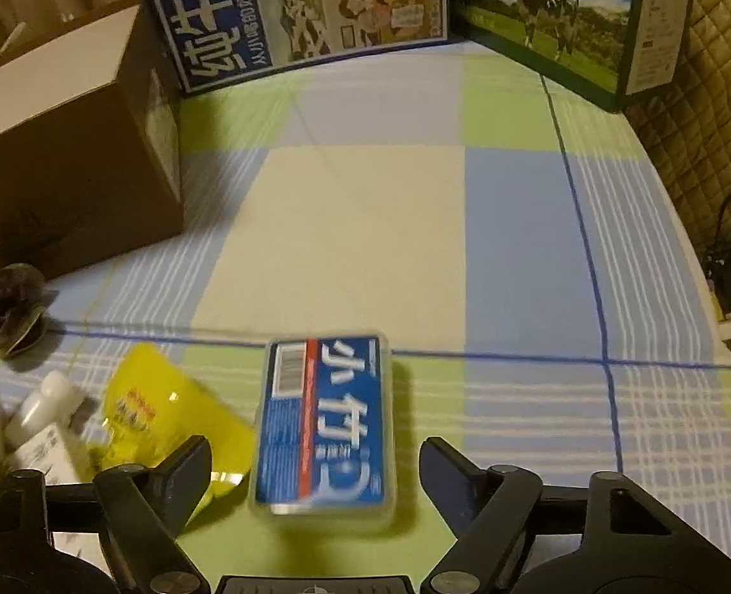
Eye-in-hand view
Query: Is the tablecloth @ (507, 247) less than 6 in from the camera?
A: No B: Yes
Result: A
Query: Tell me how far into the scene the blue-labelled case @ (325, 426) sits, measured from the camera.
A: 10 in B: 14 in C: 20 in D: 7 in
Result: D
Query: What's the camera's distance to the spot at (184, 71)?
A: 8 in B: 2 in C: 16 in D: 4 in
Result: C
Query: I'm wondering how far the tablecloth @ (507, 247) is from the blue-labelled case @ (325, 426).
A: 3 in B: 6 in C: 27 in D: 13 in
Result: B
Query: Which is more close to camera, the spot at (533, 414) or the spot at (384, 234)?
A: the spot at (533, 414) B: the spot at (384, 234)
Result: A
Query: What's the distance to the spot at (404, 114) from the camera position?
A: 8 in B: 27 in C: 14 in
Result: C
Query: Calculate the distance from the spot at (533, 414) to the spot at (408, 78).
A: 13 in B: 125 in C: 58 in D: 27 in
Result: A
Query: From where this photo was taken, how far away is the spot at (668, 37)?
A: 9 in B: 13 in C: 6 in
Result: B
